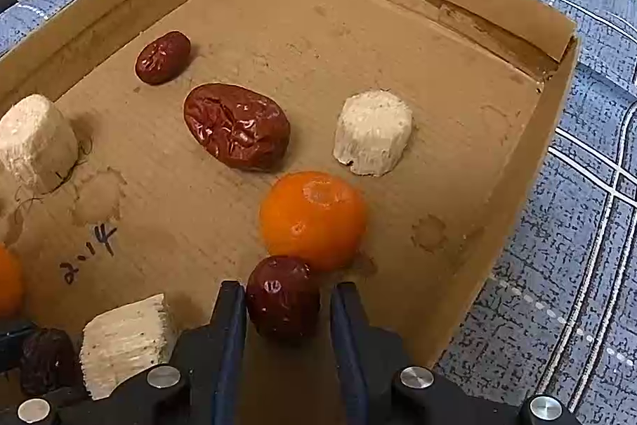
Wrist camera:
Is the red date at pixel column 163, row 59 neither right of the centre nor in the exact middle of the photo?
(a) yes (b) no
(a) yes

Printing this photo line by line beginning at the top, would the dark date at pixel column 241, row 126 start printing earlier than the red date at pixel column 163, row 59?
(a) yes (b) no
(b) no

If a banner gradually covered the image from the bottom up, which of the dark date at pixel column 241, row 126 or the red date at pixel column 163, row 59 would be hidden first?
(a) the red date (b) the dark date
(b) the dark date

